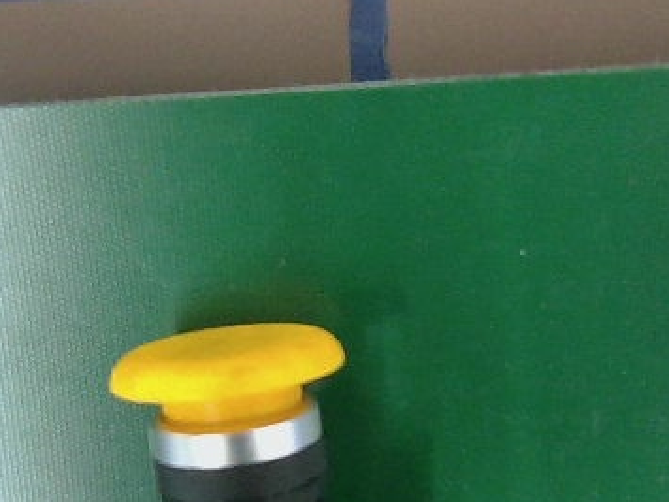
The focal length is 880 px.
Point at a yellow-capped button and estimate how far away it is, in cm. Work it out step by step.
Pixel: (238, 376)
Edges: (114, 393), (342, 364)
Size in pixels = √((342 − 114)² + (393 − 364)²) = 230 px
Physical size ≈ 4.0 cm
Depth = focal length × physical size ÷ size in pixels = 880 × 4.0 ÷ 230 = 15.3 cm
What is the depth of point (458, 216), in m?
0.163
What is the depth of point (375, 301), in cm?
16.5
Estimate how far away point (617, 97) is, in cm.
16.0
